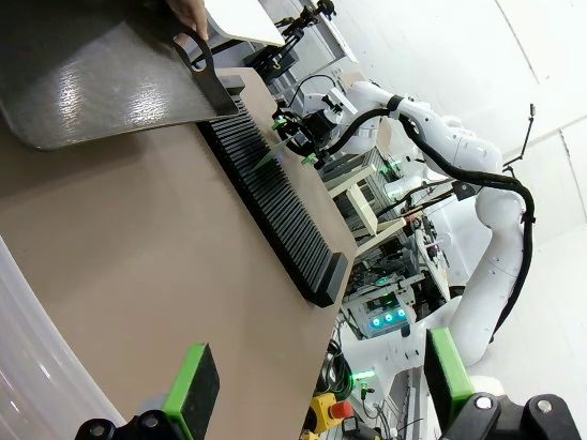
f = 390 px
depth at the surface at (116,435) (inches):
3.7
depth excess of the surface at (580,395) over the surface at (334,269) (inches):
51.6
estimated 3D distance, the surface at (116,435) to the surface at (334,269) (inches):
28.7
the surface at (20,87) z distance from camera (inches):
11.2
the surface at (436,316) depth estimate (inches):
37.1
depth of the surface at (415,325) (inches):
37.8
